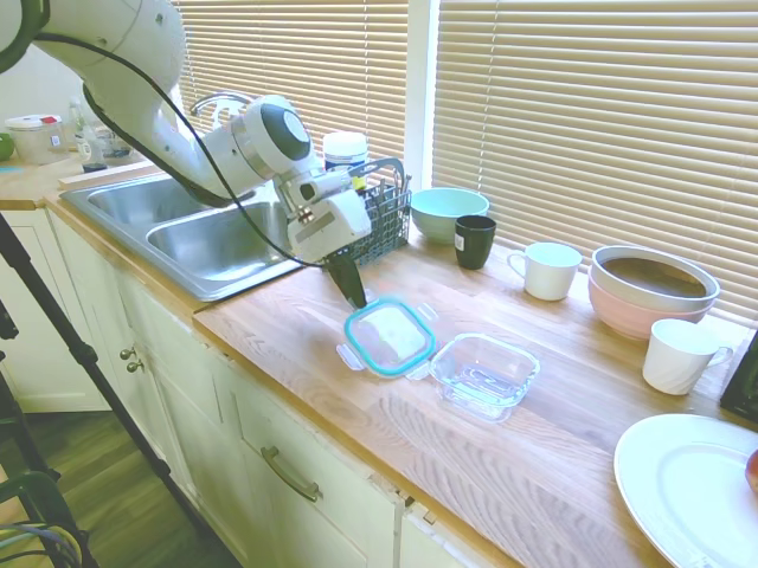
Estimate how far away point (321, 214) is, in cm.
70.7
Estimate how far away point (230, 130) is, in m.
0.615
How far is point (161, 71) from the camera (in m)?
0.433
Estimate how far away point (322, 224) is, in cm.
71.6
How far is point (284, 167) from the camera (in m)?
0.638
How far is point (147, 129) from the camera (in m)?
0.511
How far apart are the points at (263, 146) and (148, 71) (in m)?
0.191
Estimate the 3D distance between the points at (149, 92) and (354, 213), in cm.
29.7
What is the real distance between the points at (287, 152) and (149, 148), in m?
0.164
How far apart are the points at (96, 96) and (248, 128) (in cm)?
18.1
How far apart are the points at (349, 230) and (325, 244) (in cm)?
8.4
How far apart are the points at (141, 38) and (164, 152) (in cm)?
17.6
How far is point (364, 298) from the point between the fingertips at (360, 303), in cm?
1.1
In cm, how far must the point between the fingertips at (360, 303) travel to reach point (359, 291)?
2.2
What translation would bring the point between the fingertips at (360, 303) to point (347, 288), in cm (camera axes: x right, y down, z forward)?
-2.0, -2.5, -1.2
